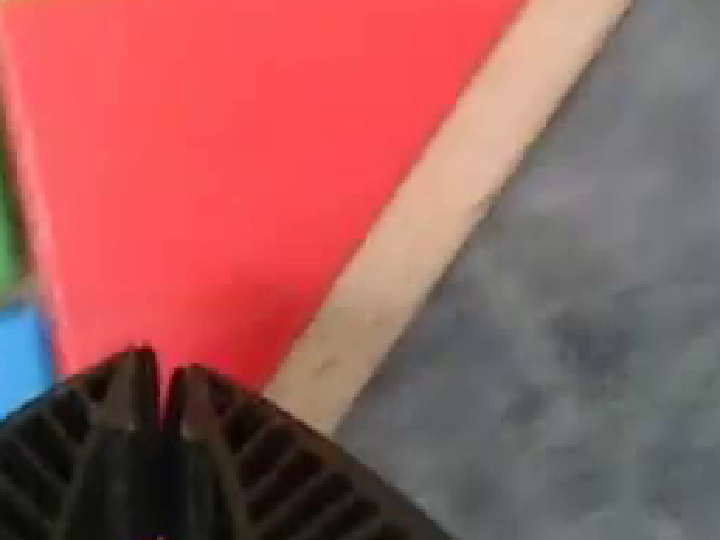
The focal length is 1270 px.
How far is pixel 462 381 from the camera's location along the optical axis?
15.9 cm

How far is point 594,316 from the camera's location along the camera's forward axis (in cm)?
16.0

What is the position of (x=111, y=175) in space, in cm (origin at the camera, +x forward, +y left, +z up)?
(13.9, 2.7, 1.0)

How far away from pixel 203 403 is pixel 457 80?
0.049m

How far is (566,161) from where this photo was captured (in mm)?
157

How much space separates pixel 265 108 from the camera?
141 mm

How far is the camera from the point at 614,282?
6.31 inches

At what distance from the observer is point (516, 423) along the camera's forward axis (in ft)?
0.527

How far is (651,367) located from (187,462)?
7.0 cm

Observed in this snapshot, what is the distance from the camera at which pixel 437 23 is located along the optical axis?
0.142 metres

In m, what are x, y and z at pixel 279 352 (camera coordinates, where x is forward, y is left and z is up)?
(0.145, 0.009, -0.009)

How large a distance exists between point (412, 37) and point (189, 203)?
0.101 feet

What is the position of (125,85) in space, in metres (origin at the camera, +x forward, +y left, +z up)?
(0.137, 0.026, 0.020)

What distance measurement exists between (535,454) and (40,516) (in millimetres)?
76

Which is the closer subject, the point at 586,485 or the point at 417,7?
the point at 417,7

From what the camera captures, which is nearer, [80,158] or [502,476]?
[80,158]

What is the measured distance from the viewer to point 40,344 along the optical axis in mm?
143

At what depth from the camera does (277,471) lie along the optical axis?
109mm

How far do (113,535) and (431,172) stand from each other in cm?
5.6

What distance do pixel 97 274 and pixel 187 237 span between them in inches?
0.43
